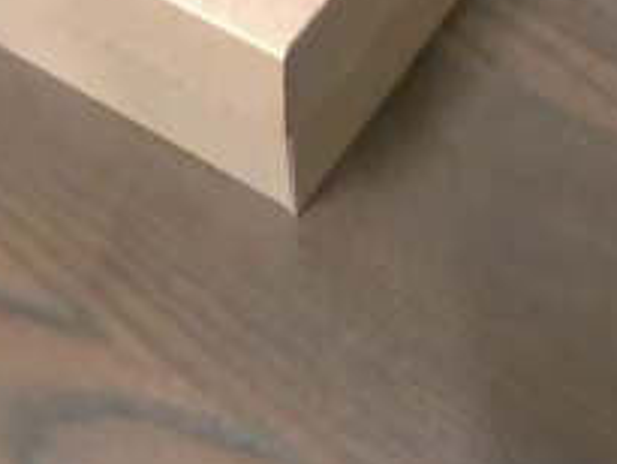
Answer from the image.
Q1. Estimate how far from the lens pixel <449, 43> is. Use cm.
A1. ~41.6 centimetres

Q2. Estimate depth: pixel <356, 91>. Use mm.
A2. ~366 millimetres

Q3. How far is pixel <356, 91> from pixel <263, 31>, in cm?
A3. ~7.8 centimetres

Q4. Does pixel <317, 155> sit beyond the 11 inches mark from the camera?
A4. Yes

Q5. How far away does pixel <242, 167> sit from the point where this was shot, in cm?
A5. ~37.5 centimetres

